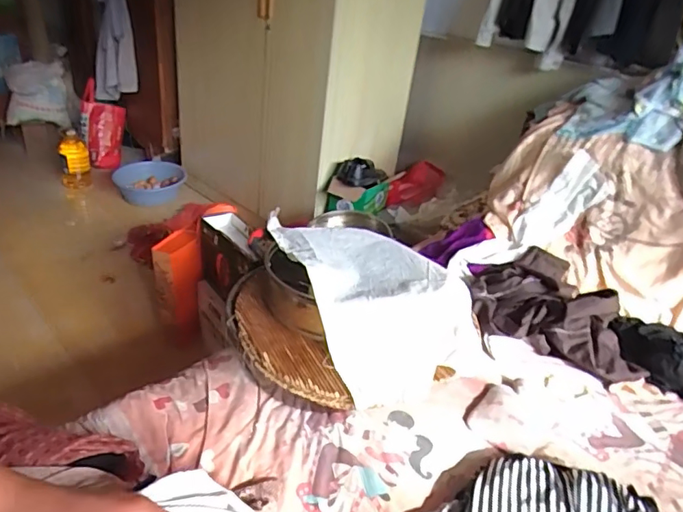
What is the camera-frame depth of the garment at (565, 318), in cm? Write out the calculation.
Edges: (472, 301), (647, 373)
True span parallel to the image plane ≈ 48.5 cm
Span in the image = √((647 - 472)² + (373 - 301)²) = 189 px
Focal length ≈ 520 px
Depth = focal length · true span / span in the image = 520 · 48.5 / 189 = 133.4 cm
